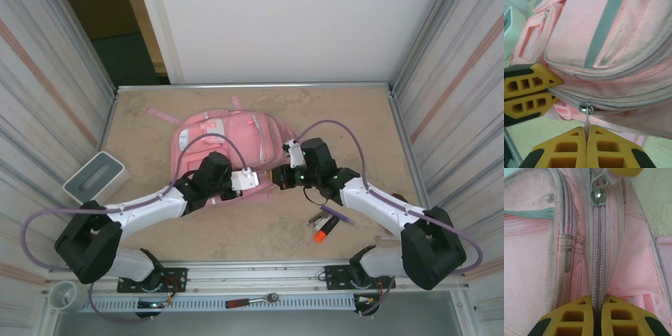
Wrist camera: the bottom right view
Which vertical way does the arm shift, in its camera's picture, to aim straight at the silver slider at (598, 196)?
It's up.
Along the direction of approach, how far does the silver slider at (598, 196) lie ahead of the tips?
1.7 centimeters forward.
